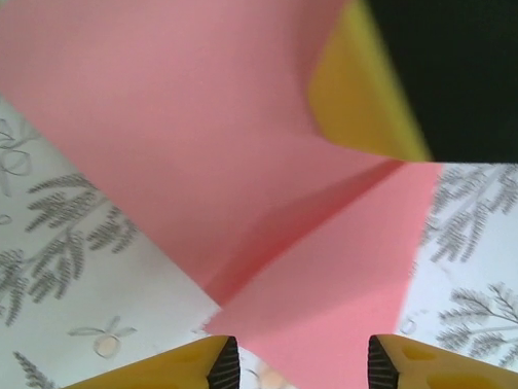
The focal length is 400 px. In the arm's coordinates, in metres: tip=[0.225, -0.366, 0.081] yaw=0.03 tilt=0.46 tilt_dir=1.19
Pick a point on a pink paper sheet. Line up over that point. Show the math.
Pink paper sheet: at (161, 70)
Where the gripper would land: (271, 288)
Offset right in the picture ≈ -0.038 m
Offset up in the picture ≈ 0.080 m
Picture right, in the arm's axes = (cos(yaw), sin(yaw)) = (cos(0.03), sin(0.03)) = (1.000, 0.030)
Picture up, in the arm's axes = (-sin(yaw), cos(yaw)) = (-0.030, 1.000)
Move = offset right · picture right + offset up · picture up = -0.038 · (1.000, 0.030) + 0.080 · (-0.030, 1.000) = (-0.040, 0.079) m
New position = tip + move = (0.225, -0.366) + (-0.040, 0.079) = (0.185, -0.287) m
Distance to move = √((-0.040)² + 0.079²) = 0.089 m
Lined up before moving (within 0.02 m)? 0.089 ≥ 0.02, so no
